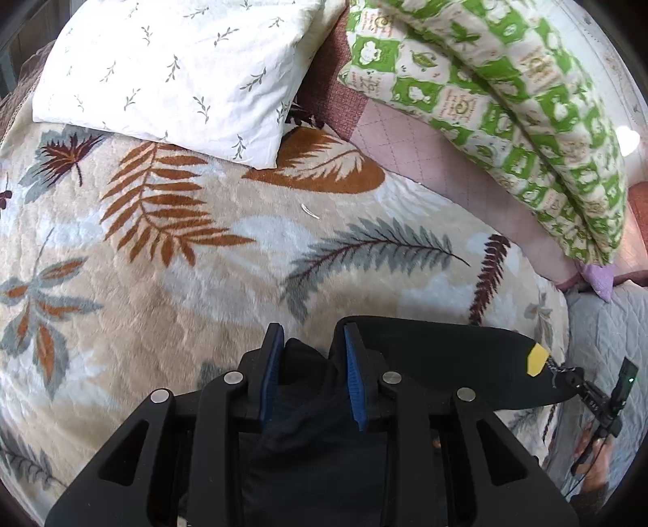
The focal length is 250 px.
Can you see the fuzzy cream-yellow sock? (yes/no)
no
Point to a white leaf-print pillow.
[174, 73]
